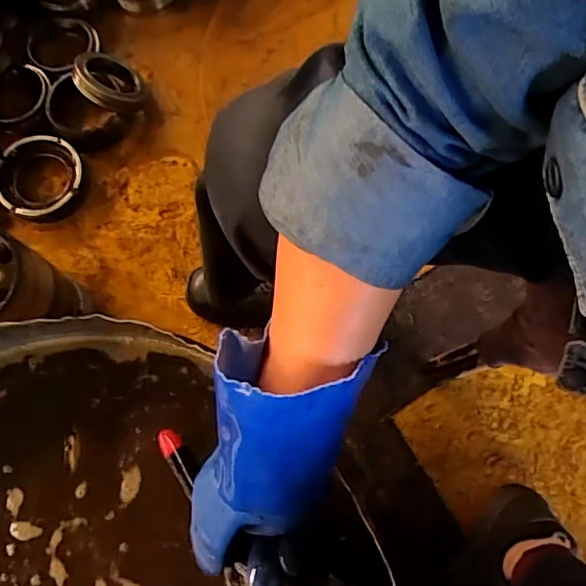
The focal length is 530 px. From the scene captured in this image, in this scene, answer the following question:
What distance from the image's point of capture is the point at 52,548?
16.65 inches

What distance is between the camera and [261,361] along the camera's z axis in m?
0.315

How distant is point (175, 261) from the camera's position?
77.4cm

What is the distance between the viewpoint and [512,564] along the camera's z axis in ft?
1.951

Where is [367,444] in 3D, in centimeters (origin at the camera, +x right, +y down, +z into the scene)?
(10.2, 20.7, 72.2)

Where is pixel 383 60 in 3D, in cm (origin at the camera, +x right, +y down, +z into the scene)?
(3.9, -10.0, 22.8)

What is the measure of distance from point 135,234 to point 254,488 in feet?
1.807

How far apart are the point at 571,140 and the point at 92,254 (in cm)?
70.1

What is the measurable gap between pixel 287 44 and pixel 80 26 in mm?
328

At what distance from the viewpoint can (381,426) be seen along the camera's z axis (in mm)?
727

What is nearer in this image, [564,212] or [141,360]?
[564,212]

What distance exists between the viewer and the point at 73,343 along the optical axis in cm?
46.8

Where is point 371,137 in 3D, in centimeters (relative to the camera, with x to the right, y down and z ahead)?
(3.6, -7.1, 24.2)

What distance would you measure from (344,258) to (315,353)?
0.196 ft

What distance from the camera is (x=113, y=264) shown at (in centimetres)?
77.6

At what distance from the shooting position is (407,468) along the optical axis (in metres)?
0.714

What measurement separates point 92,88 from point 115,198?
15.6 cm

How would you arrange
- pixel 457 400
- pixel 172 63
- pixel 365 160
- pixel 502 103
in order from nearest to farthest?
1. pixel 502 103
2. pixel 365 160
3. pixel 457 400
4. pixel 172 63

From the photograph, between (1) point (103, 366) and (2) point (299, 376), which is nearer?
(2) point (299, 376)

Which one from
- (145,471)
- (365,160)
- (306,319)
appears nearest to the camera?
(365,160)

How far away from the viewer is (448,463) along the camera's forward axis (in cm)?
71.6

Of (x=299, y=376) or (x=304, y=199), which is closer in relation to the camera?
(x=304, y=199)

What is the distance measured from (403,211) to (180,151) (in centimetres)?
62.6
